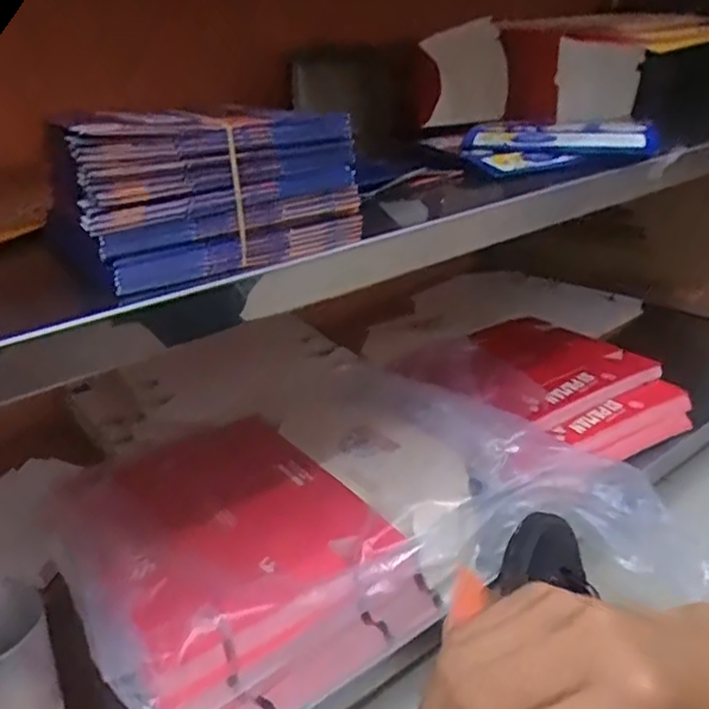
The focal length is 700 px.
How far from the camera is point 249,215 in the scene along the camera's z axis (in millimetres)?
416

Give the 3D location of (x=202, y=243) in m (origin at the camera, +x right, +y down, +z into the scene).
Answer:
(-0.087, -0.064, 0.402)

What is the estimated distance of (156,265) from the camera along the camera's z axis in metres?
0.392

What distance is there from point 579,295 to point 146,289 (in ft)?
3.739

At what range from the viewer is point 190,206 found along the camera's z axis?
39.5 centimetres

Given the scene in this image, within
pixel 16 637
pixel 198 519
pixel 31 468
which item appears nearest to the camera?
pixel 16 637

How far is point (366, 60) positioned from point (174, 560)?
0.464 metres

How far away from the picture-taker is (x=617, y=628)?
0.687 ft

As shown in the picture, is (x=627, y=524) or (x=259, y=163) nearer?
(x=259, y=163)

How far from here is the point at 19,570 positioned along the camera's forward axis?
26.56 inches

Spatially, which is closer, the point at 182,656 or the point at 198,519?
the point at 182,656

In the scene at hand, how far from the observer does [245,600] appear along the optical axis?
0.557m

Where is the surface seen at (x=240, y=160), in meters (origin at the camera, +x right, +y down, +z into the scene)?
(-0.066, -0.113, 0.408)

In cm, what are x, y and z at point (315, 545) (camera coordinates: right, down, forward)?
(-3.5, 17.3, 63.5)

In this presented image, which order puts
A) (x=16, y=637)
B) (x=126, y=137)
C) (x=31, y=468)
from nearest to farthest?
(x=126, y=137) < (x=16, y=637) < (x=31, y=468)

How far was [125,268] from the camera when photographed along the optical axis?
38.5 cm

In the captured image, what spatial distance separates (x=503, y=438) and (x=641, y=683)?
534 mm

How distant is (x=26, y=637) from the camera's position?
489mm

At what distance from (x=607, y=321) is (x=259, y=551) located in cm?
110.3

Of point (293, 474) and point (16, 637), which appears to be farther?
point (293, 474)

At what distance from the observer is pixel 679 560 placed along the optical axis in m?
0.670

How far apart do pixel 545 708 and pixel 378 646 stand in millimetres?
434

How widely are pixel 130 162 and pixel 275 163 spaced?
8.1 cm
